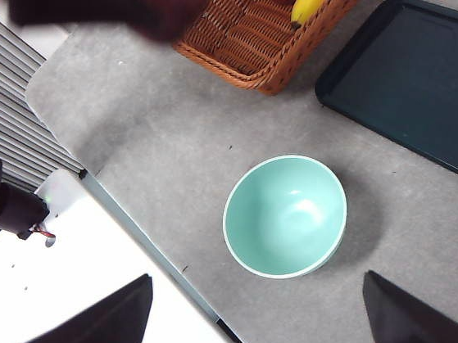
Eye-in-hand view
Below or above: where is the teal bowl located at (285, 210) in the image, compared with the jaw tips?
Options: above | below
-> above
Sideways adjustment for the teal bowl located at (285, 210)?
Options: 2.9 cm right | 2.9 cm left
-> 2.9 cm right
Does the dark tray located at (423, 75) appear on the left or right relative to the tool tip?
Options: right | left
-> right
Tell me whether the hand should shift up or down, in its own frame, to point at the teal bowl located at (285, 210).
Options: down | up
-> down
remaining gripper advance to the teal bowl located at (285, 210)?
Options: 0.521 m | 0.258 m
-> 0.258 m
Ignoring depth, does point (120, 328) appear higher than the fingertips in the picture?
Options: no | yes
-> no
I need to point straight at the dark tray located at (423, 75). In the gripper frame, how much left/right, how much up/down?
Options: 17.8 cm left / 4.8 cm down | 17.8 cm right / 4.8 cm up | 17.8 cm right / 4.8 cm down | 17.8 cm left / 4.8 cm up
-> 17.8 cm right / 4.8 cm up
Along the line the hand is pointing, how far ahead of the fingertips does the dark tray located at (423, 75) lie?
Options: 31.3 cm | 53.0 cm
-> 31.3 cm
